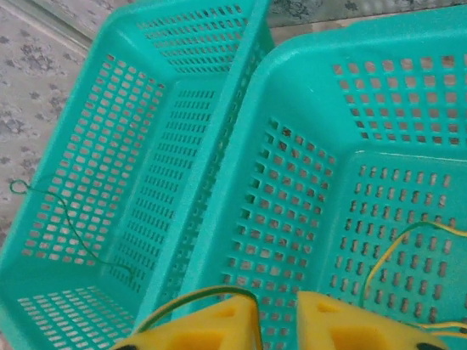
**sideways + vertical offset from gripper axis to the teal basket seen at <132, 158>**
181 millimetres left / 81 millimetres down

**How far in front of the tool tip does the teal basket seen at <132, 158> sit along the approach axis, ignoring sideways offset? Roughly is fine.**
approx. 332 millimetres

